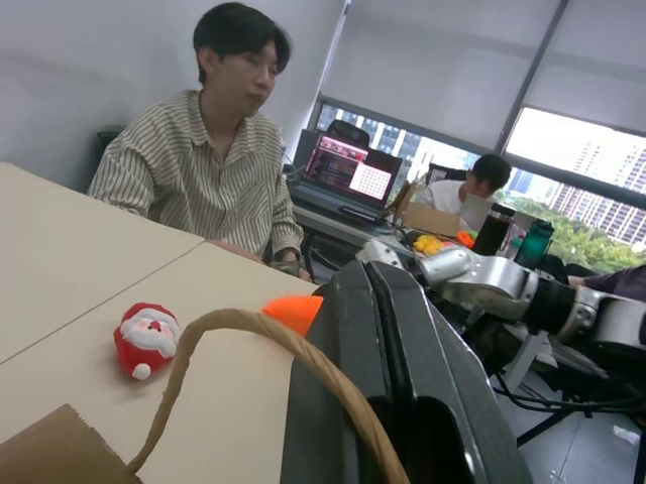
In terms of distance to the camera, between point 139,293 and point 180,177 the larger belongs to point 180,177.
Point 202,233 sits 109 centimetres from the camera.
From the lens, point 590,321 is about 40 centimetres away.
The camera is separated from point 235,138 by 107 centimetres.
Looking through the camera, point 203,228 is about 109 centimetres away.
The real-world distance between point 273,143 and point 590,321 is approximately 96 centimetres.
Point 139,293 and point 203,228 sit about 62 centimetres from each other.
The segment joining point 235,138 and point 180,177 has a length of 18 centimetres.
